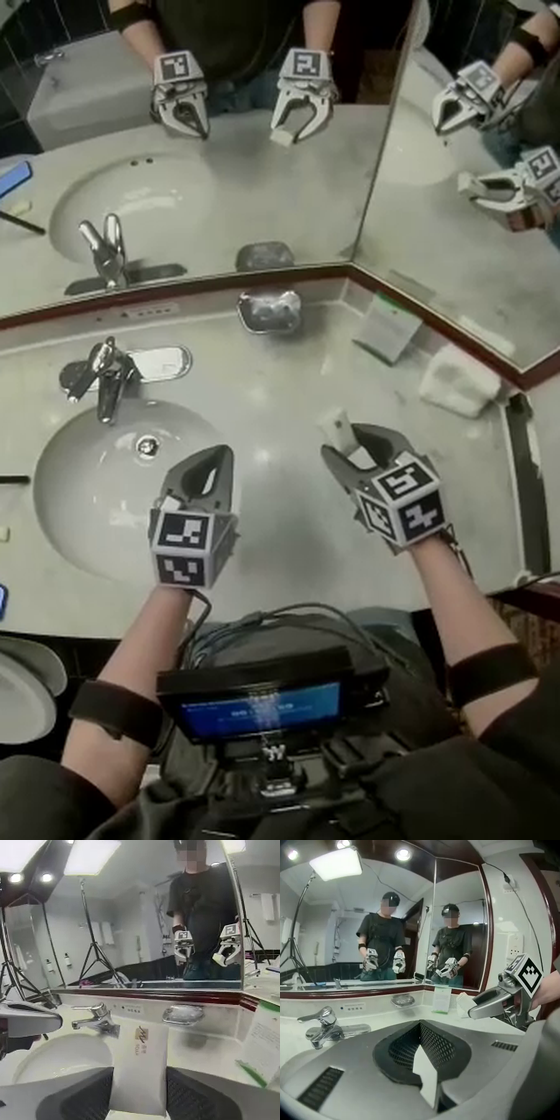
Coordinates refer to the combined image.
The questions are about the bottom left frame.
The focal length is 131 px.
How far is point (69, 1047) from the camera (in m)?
0.514
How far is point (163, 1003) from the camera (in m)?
0.420
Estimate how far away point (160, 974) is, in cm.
235.2
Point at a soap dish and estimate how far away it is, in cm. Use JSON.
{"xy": [182, 1014], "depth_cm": 34.4}
